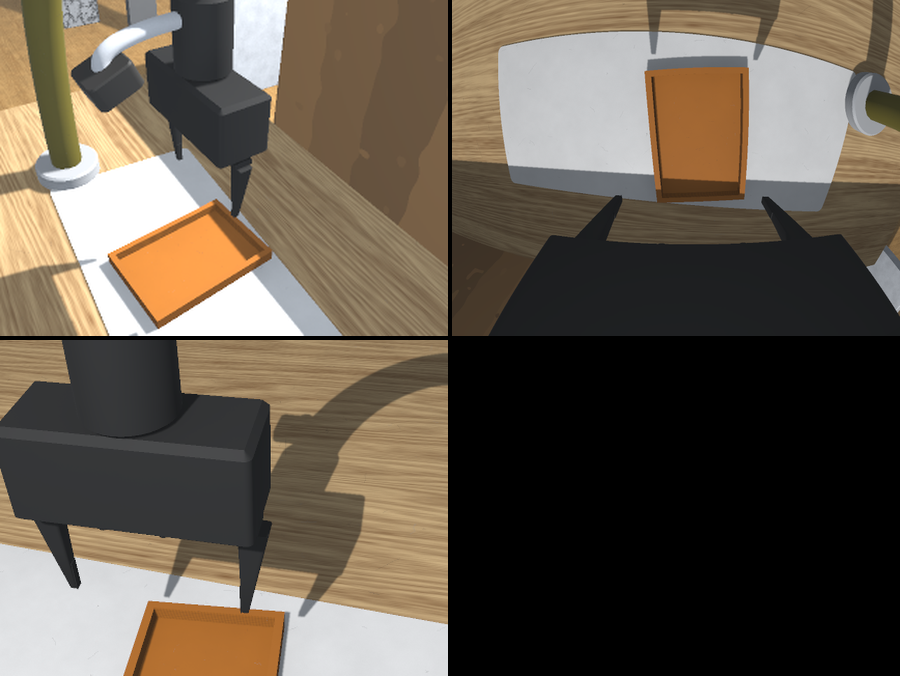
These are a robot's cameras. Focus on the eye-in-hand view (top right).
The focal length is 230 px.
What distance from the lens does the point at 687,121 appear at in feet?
0.87

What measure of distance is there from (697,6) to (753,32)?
7.2 cm

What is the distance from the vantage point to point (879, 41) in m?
0.20

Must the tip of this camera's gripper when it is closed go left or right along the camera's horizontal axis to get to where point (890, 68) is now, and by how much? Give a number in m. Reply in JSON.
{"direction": "right", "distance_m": 0.313}

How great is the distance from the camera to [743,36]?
0.23 meters

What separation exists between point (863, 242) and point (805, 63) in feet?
1.24

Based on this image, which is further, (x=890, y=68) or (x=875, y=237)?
(x=875, y=237)

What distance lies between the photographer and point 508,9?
210mm

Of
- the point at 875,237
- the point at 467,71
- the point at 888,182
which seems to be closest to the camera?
the point at 467,71

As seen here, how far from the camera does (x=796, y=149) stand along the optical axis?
0.902ft

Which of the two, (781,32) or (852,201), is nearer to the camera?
(781,32)

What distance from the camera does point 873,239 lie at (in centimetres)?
34.0

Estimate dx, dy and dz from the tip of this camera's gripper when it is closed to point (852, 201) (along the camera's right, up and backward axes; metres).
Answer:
(0.288, -0.033, -0.140)

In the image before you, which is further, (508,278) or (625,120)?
(508,278)

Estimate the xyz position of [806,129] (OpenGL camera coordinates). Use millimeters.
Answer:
(171, 51, -263)

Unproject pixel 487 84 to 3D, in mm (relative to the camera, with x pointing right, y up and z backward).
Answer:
(-293, 130, -254)

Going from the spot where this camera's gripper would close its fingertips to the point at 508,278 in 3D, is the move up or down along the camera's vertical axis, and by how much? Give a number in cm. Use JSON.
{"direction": "down", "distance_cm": 34.6}

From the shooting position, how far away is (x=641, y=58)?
241 mm

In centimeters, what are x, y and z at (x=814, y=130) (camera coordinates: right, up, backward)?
(18.4, 5.0, -26.3)

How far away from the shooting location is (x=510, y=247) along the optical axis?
0.38 m

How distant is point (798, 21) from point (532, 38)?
34.2cm

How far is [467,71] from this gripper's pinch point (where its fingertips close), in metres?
0.41

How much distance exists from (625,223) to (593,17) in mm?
289

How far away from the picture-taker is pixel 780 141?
27.2cm

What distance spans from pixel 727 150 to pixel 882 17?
1.077 ft

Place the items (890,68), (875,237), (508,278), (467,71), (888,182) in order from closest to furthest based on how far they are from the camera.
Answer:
(890,68) → (467,71) → (888,182) → (875,237) → (508,278)

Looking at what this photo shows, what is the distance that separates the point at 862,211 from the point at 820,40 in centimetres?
30.1
